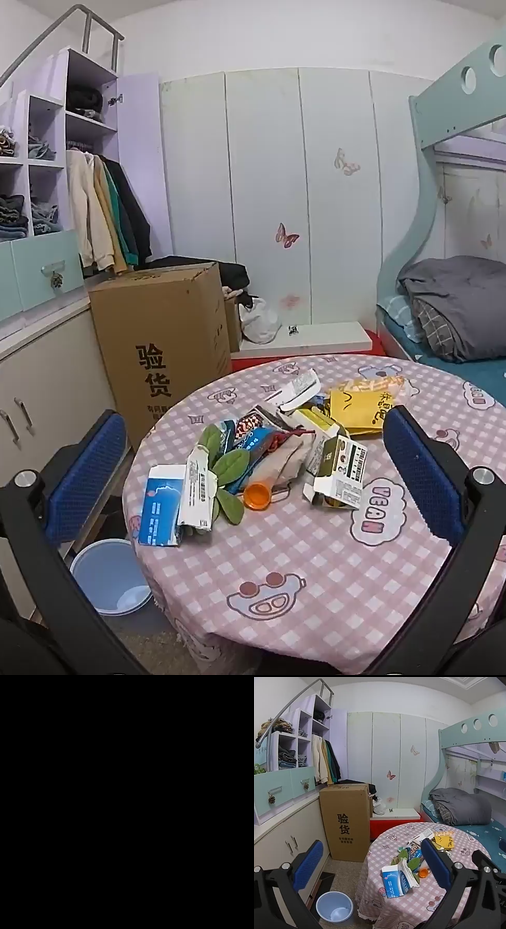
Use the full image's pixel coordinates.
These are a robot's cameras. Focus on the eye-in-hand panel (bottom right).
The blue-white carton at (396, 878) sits 303 mm from the camera.
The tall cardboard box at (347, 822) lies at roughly 1083 mm from the camera.
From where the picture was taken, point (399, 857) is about 361 mm away.
